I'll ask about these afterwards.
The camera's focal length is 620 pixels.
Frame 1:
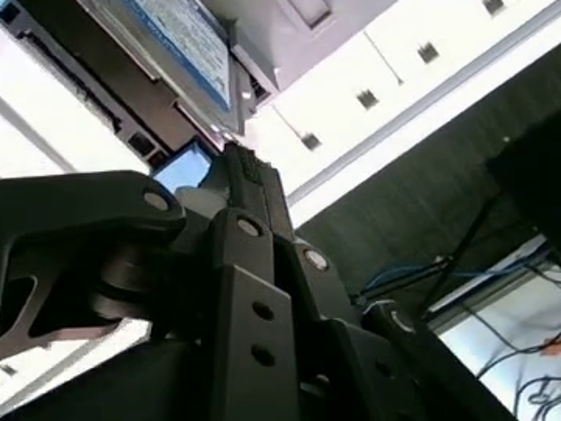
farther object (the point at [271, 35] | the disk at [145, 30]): The point at [271, 35]
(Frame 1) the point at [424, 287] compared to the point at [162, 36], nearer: The point at [162, 36]
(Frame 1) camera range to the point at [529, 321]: 1.39 m
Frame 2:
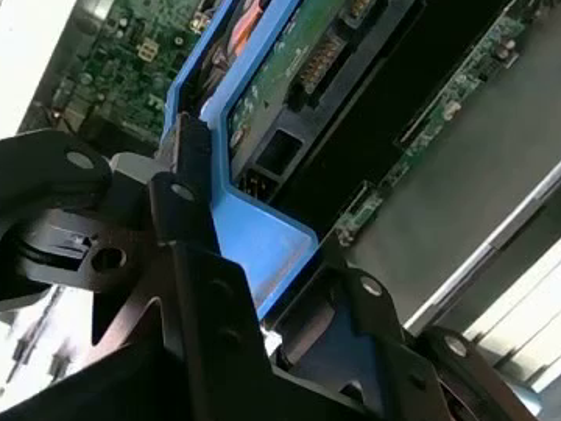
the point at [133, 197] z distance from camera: 0.12 m
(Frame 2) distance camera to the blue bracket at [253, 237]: 0.14 m
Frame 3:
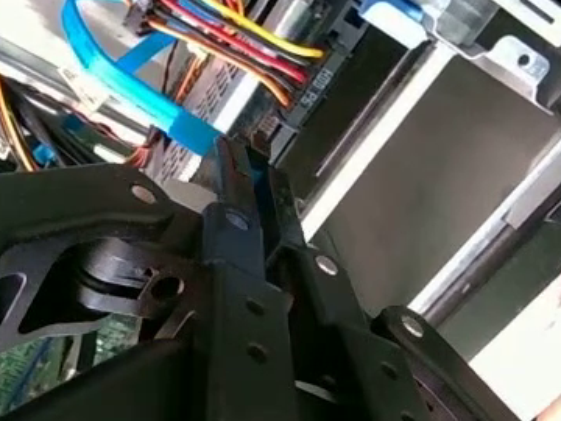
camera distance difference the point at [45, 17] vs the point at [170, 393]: 0.21 m
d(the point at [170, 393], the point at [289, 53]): 0.10 m
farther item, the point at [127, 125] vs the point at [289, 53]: The point at [127, 125]
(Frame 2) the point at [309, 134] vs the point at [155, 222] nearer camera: The point at [155, 222]
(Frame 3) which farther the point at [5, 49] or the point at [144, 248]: The point at [5, 49]
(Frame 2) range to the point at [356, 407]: 0.10 m
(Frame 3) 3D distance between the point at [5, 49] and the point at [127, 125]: 0.08 m
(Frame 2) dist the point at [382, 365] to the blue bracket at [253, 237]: 0.05 m
